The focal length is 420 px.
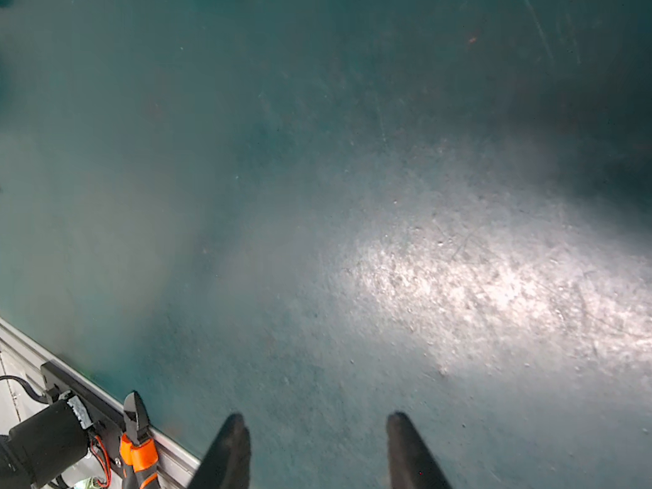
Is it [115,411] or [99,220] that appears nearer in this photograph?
[99,220]

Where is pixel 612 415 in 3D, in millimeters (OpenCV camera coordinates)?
(94, 52, 150)

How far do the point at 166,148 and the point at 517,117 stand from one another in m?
0.197

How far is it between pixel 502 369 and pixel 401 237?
58 mm

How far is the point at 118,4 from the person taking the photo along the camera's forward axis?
0.774 feet

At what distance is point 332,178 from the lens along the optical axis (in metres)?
0.185

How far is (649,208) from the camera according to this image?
124 mm

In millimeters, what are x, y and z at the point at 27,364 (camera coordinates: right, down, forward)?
(-416, 154, 587)

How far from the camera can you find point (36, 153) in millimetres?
367

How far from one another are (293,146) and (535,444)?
5.78 inches

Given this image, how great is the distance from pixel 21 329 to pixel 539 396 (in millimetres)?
633

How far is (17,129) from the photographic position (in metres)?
0.380

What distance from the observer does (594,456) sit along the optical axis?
15.8 cm

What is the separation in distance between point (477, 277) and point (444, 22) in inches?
3.37

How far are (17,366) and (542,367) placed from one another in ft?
2.320

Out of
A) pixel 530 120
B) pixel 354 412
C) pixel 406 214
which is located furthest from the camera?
pixel 354 412

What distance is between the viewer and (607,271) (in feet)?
0.447

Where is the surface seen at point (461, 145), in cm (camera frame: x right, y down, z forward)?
(4.7, -3.3, 14.8)

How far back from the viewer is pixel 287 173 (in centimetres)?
20.0

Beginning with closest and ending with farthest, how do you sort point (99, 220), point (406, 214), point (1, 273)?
1. point (406, 214)
2. point (99, 220)
3. point (1, 273)

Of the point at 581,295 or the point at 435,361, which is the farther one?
the point at 435,361

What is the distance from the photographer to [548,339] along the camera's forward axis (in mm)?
154

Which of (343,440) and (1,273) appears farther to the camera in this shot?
(1,273)
